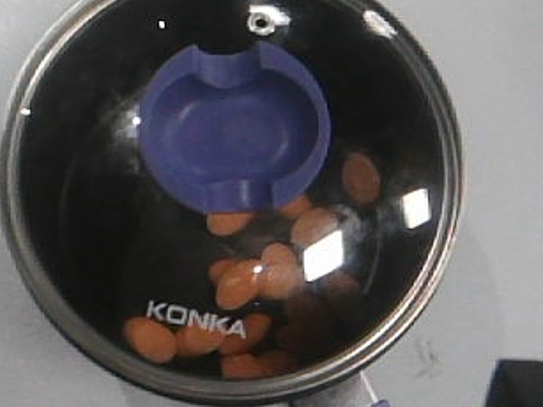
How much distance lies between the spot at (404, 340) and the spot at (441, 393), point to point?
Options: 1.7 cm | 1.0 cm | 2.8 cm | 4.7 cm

2.8 cm

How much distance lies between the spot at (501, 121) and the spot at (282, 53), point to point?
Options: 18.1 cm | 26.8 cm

18.1 cm

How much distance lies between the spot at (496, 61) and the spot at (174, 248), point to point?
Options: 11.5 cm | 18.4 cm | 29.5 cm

18.4 cm

